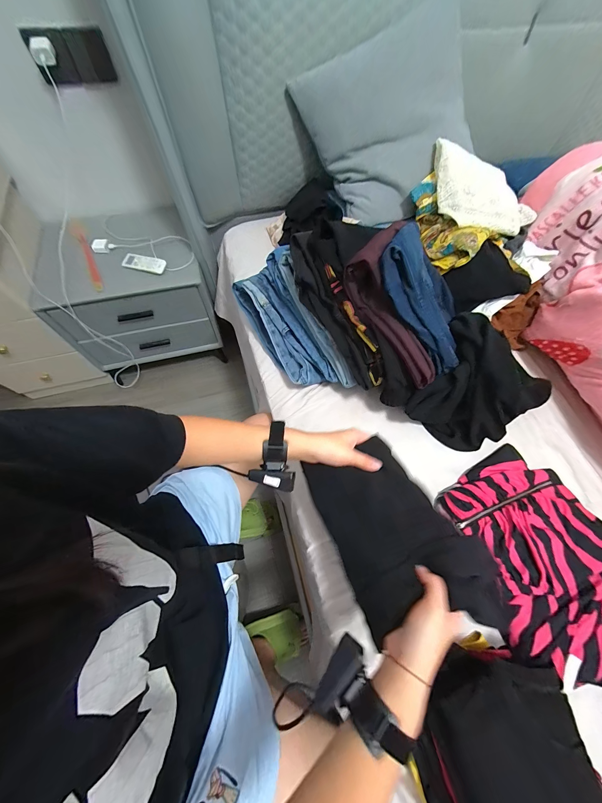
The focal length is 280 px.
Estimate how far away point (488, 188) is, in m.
0.63
